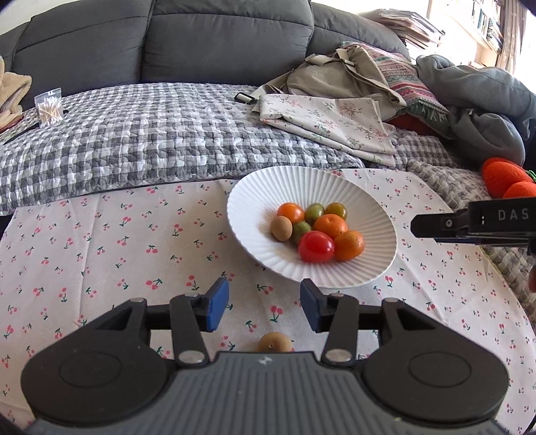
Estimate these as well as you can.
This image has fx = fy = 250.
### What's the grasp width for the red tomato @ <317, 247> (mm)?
Something like 38 millimeters.

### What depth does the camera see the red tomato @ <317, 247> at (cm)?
Somewhere near 25.7 centimeters.

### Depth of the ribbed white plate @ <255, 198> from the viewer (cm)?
Close to 32.5 centimeters.

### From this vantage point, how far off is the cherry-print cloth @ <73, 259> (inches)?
Depth: 9.4 inches.

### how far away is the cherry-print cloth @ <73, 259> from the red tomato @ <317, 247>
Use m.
It's about 0.291 meters.

